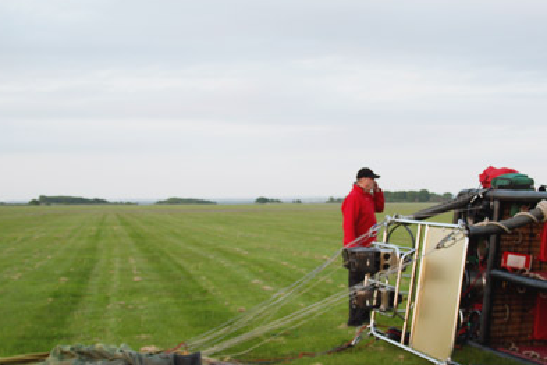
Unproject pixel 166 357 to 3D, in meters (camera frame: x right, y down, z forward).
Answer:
(-1.08, 1.81, 6.20)

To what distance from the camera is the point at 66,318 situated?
32.8 feet

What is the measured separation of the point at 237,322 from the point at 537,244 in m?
4.61

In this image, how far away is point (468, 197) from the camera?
24.2 feet

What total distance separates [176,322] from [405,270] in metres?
3.68

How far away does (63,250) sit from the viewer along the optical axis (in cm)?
2313

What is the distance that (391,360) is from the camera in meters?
6.92

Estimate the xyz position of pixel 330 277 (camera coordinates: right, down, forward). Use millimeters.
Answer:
(1418, 2364, 14336)

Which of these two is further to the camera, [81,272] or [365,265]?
[81,272]

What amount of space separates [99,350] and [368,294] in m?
3.12

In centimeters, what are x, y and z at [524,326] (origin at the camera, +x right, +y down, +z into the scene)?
(328, 190, 728)

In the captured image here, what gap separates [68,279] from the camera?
1485 centimetres

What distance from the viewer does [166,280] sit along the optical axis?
1436 centimetres

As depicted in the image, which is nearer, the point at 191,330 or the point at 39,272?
the point at 191,330

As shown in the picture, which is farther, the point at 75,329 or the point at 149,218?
the point at 149,218

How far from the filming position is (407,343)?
7252 mm

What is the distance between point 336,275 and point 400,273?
25.5 ft

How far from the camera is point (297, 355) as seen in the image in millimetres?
7304

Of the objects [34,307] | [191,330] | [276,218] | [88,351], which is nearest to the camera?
[88,351]

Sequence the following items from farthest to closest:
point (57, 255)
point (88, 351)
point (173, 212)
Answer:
point (173, 212) → point (57, 255) → point (88, 351)

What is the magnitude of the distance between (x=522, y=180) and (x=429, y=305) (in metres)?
1.94

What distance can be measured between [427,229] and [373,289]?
1019 millimetres

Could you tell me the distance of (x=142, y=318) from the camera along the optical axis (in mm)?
9845
